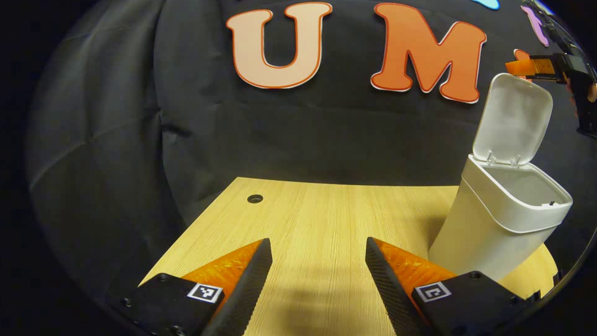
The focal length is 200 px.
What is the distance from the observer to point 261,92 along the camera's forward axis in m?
0.504

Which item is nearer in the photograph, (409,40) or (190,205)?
(409,40)

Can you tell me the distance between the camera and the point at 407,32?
338 millimetres

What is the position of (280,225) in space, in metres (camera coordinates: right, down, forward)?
(-0.052, 0.186, 0.529)

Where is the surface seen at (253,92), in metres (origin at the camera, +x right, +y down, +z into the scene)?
(-0.133, -0.240, 0.505)

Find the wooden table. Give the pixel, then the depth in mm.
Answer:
[317,204], 610 mm

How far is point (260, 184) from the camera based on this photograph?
69.3 centimetres

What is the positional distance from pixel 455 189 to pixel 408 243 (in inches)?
14.42

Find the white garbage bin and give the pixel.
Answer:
(496, 229)

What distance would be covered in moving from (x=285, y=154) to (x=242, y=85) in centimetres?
27.4

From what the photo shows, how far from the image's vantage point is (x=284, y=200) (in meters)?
0.624

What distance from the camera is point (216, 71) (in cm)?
47.0

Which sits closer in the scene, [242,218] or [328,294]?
[328,294]

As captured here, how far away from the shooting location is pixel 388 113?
48.8 centimetres

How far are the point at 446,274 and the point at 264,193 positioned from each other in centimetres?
61.5

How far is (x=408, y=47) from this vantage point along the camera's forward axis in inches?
14.35

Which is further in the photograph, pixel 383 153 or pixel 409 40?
pixel 383 153

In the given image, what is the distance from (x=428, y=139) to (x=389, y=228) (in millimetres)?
334

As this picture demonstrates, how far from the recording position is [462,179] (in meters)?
0.274
